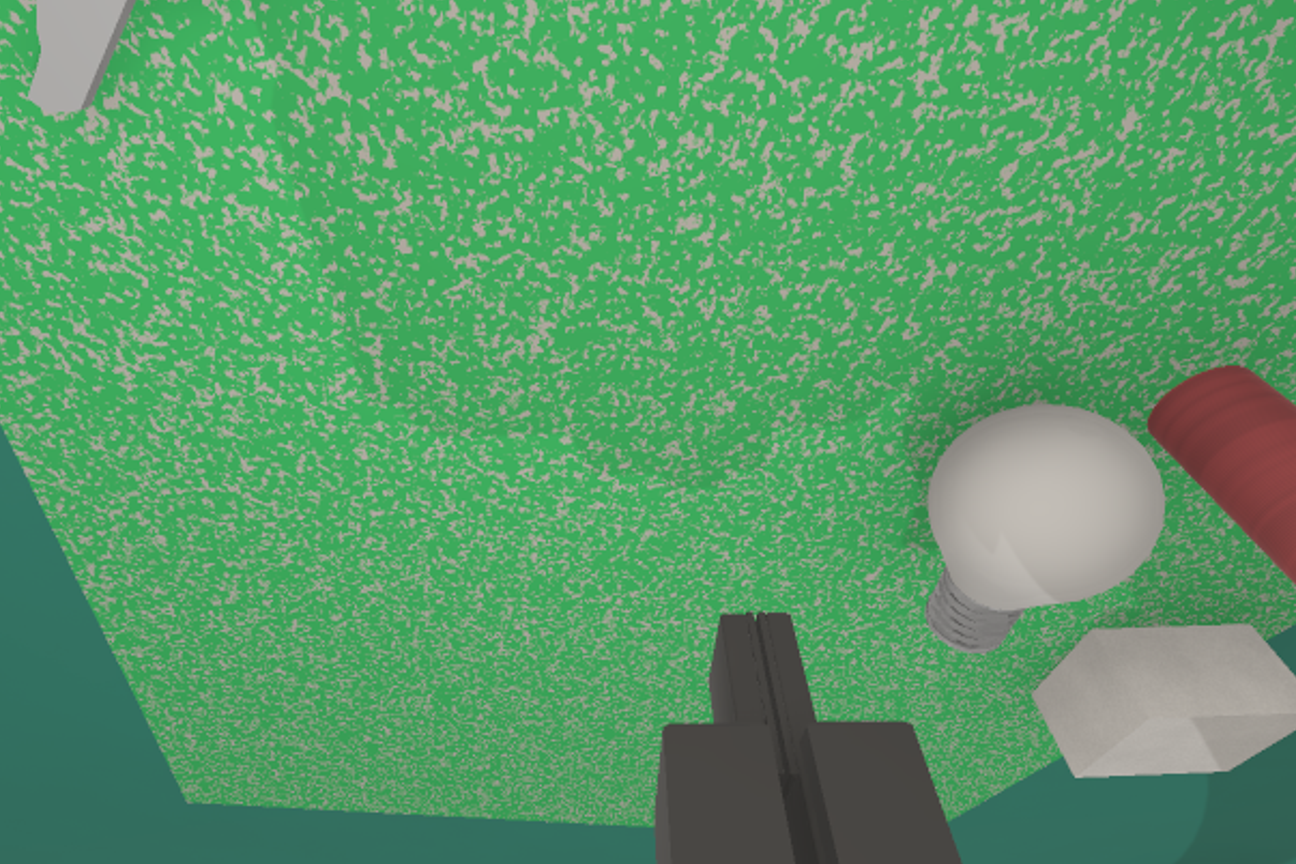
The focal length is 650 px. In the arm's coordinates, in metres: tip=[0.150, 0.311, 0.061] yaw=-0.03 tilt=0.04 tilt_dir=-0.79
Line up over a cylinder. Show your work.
Cylinder: pixel (1247, 458)
Where the gripper would land: (717, 501)
Offset right in the image ~ 0.084 m
Offset up in the image ~ 0.028 m
Image right, in the arm's axes = (cos(yaw), sin(yaw)) = (cos(-0.03), sin(-0.03)) = (1.000, -0.030)
Image up, in the arm's axes = (-sin(yaw), cos(yaw)) = (0.030, 1.000)
Move = offset right * image right + offset up * image up = 0.084 * (1.000, -0.030) + 0.028 * (0.030, 1.000) = (0.085, 0.025) m
Goal = tip + move = (0.150, 0.311) + (0.085, 0.025) = (0.235, 0.336) m
Length of the move = sqrt(0.085**2 + 0.025**2) = 0.089 m
Lined up before the move (within 0.02 m)? 0.089 >= 0.02, so no
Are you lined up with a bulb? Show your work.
Bulb: pixel (1037, 519)
Where the gripper would land: (717, 501)
Offset right in the image ~ 0.044 m
Offset up in the image ~ 0.025 m (measured in the arm's xy plane; from this camera angle, the point appears below the landing spot)
Image right, in the arm's axes = (cos(yaw), sin(yaw)) = (cos(-0.03), sin(-0.03)) = (1.000, -0.030)
Image up, in the arm's axes = (-sin(yaw), cos(yaw)) = (0.030, 1.000)
Move = offset right * image right + offset up * image up = 0.044 * (1.000, -0.030) + 0.025 * (0.030, 1.000) = (0.045, 0.024) m
Goal = tip + move = (0.150, 0.311) + (0.045, 0.024) = (0.195, 0.335) m
Length of the move = sqrt(0.045**2 + 0.024**2) = 0.051 m
Lined up (within 0.02 m)? 0.051 >= 0.02, so no
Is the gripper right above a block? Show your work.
Block: pixel (1170, 699)
Where the gripper would land: (717, 501)
Offset right in the image ~ 0.122 m
Offset up in the image ~ -0.055 m
Image right, in the arm's axes = (cos(yaw), sin(yaw)) = (cos(-0.03), sin(-0.03)) = (1.000, -0.030)
Image up, in the arm's axes = (-sin(yaw), cos(yaw)) = (0.030, 1.000)
Move = offset right * image right + offset up * image up = 0.122 * (1.000, -0.030) + (-0.055) * (0.030, 1.000) = (0.120, -0.059) m
Goal = tip + move = (0.150, 0.311) + (0.120, -0.059) = (0.270, 0.252) m
Length of the move = sqrt(0.120**2 + (-0.059)**2) = 0.134 m
Lined up (within 0.02 m)? 0.134 >= 0.02, so no
